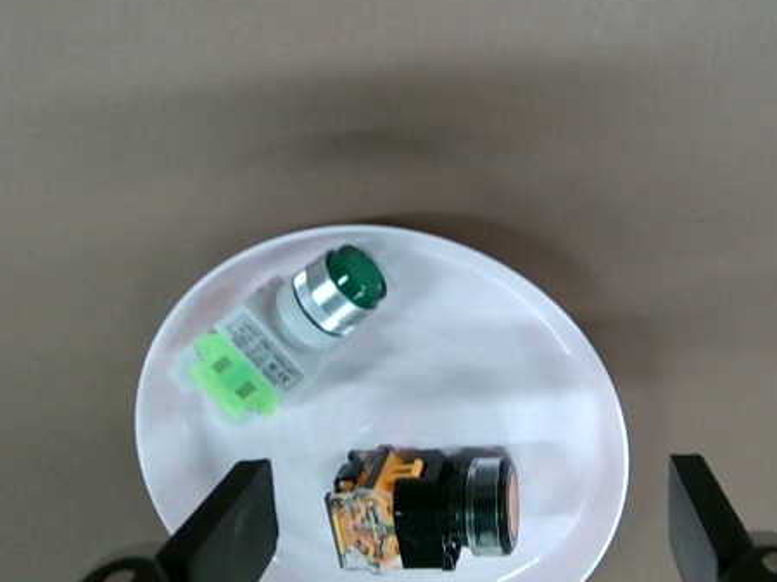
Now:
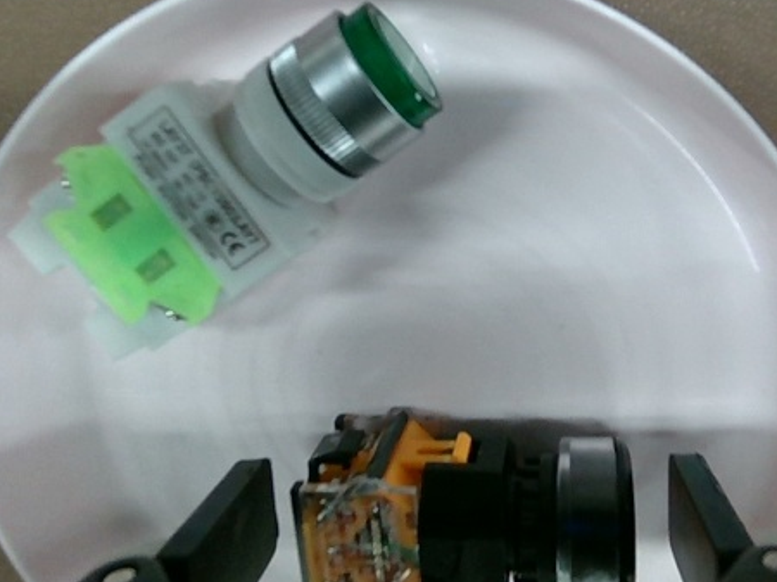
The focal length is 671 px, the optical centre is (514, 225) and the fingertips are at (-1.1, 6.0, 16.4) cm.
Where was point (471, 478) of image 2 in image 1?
[419, 486]
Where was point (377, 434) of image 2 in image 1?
[371, 462]
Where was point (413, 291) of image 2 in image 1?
[385, 380]
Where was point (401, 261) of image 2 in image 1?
[376, 365]
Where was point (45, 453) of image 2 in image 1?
[190, 479]
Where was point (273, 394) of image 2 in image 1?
[311, 442]
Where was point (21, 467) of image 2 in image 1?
[179, 487]
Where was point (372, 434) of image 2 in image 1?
[368, 462]
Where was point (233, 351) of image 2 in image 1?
[287, 420]
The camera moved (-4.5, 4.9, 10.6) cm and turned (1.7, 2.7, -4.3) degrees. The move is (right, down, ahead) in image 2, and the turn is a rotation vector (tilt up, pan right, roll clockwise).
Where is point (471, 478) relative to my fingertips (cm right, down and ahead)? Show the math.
Same point in image 1: (419, 486)
Lens distortion: small
Without the rotation = (419, 486) rotated by (-1.7, -2.7, 4.3) degrees = (365, 502)
Parallax in x = 365 - 471 = -106 px
Pixels from centre = 365 - 514 = -149 px
Depth = (focal length × move right - pixels from centre × move ahead) / parallax = (671 × (-4.5) - (-149) × 10.6) / (-106) = (-3019.5 - (-1579.4)) / (-106) = -1440.1 / (-106) = 13.6 cm
Right of the camera = (x - centre x) × depth / focal length = (471 - 514) × 13.6 / 671 = -0.9 cm
Down from the camera = (y - centre y) × depth / focal length = (478 - 225) × 13.6 / 671 = 5.1 cm
Offset = (right, down, depth) - fingertips = (-0.9, 5.1, 13.6) - (-1.1, 6.0, 16.4) = (0.2, -0.9, -2.8) cm
Between the fingers? maybe
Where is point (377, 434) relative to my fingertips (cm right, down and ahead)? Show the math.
Same point in image 1: (371, 462)
Lens distortion: small
Without the rotation = (371, 462) rotated by (-1.7, -2.7, 4.3) degrees = (317, 475)
Parallax in x = 317 - 377 = -60 px
Pixels from centre = 317 - 514 = -197 px
Depth = (focal length × move right - pixels from centre × move ahead) / parallax = (671 × (-4.5) - (-197) × 10.6) / (-60) = (-3019.5 - (-2088.2)) / (-60) = -931.3 / (-60) = 15.5 cm
Right of the camera = (x - centre x) × depth / focal length = (377 - 514) × 15.5 / 671 = -3.2 cm
Down from the camera = (y - centre y) × depth / focal length = (434 - 225) × 15.5 / 671 = 4.8 cm
Offset = (right, down, depth) - fingertips = (-3.2, 4.8, 15.5) - (-1.1, 6.0, 16.4) = (-2.1, -1.2, -0.9) cm
Between the fingers? maybe
